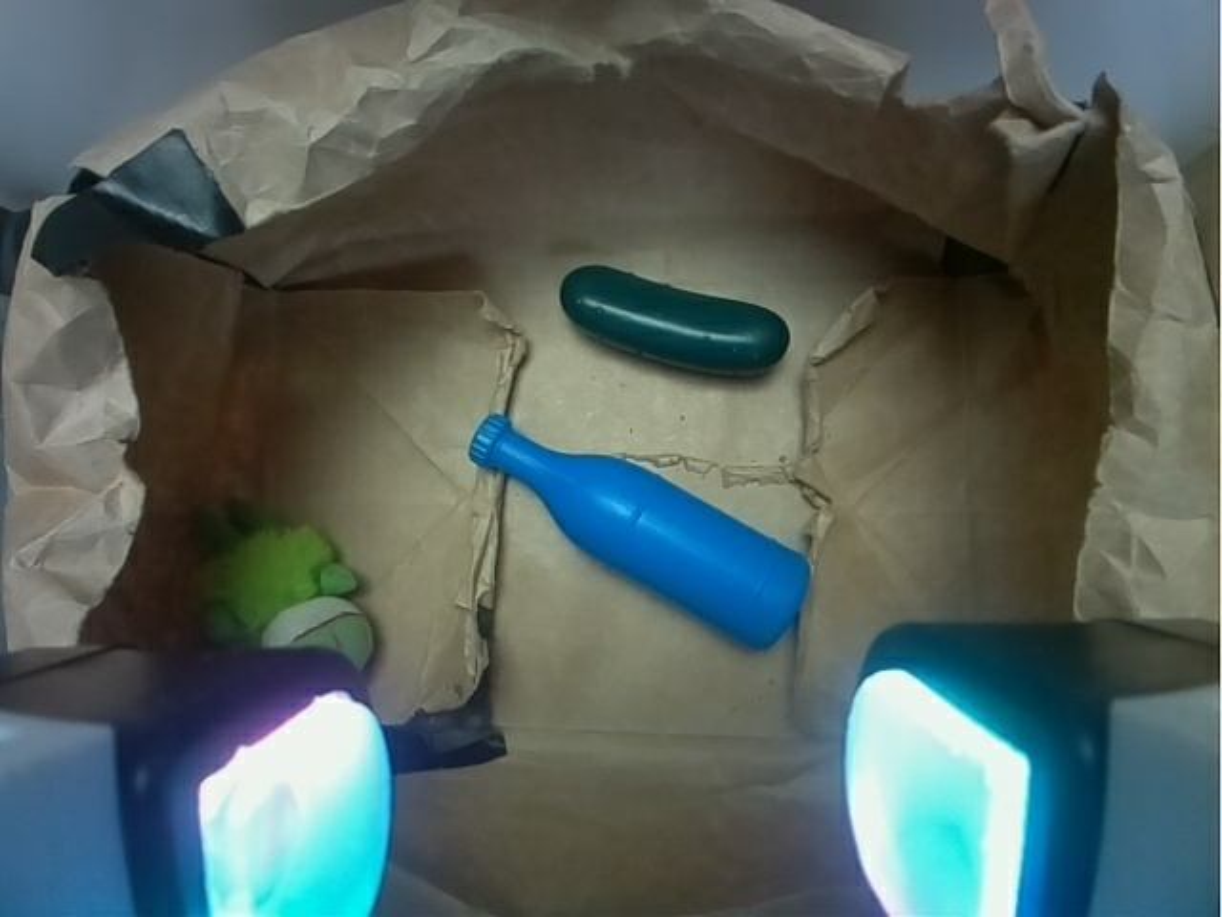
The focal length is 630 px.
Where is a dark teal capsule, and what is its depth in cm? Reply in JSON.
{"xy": [673, 321], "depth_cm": 19.1}
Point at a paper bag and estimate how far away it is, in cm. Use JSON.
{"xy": [170, 440], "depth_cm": 18.9}
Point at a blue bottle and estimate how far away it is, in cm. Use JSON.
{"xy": [650, 537], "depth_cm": 18.3}
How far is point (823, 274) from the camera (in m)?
0.20
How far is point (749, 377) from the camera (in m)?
0.20
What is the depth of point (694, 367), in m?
0.20
